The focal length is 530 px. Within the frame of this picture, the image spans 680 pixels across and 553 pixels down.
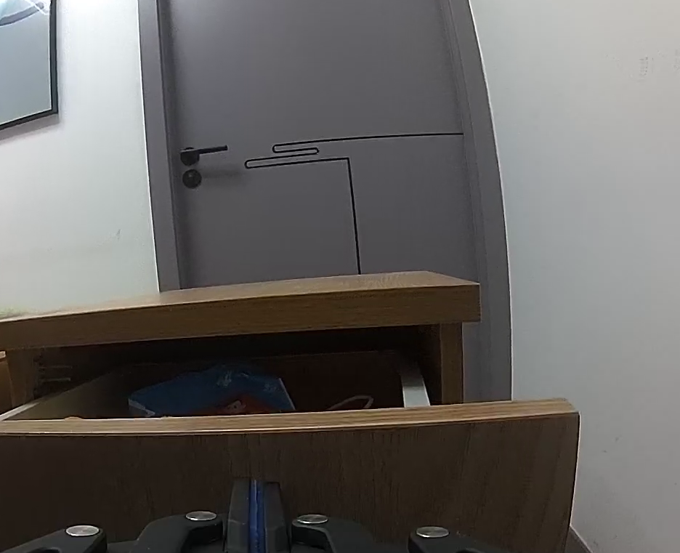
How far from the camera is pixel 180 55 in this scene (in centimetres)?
142.5

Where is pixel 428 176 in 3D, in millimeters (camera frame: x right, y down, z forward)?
(242, -273, 1446)

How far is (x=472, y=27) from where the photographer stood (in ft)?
4.49

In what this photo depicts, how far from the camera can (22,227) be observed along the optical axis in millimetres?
1381

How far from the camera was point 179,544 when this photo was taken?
80 millimetres

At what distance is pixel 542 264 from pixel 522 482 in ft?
3.53

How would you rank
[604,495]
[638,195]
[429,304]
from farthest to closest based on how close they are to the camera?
[604,495] > [638,195] > [429,304]

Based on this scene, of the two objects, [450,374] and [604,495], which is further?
[604,495]

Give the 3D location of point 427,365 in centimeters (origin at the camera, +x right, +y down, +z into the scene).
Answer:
(6.6, 6.4, 40.0)

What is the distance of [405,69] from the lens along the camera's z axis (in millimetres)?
1436

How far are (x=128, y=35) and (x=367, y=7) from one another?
0.67 metres

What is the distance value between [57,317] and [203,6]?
1.35m

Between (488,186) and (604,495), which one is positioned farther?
(488,186)

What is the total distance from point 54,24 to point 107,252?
2.419ft

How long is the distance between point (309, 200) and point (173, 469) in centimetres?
133.1

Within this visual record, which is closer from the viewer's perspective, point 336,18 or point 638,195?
point 638,195

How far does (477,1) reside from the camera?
1292 millimetres

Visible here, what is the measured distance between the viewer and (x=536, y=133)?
108.2 cm

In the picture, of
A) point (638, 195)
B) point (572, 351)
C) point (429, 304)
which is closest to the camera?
point (429, 304)

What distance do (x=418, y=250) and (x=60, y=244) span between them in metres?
0.99

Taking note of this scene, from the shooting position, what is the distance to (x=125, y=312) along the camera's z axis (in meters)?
0.36

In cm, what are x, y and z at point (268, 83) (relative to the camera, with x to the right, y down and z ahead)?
(-18.0, -53.7, 143.2)

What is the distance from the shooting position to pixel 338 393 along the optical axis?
44.4 centimetres
